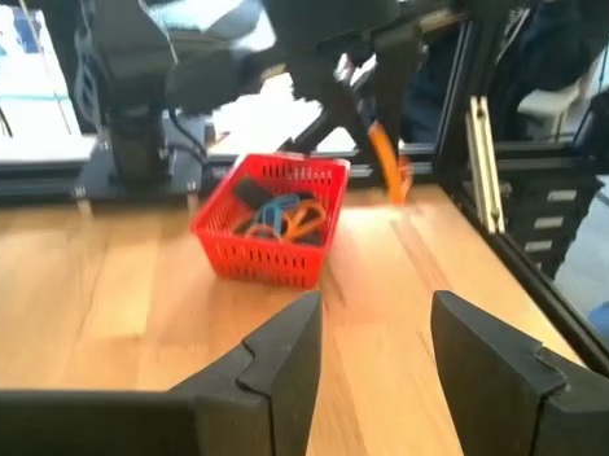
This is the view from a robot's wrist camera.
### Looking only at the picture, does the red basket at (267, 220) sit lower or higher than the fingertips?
Higher.

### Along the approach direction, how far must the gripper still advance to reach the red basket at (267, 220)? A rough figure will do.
Approx. 28 cm.

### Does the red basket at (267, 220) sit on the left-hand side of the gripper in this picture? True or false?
True.

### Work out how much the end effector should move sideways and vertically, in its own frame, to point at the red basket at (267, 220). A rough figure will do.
8 cm to the left, 6 cm down.

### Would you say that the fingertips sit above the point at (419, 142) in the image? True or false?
False.

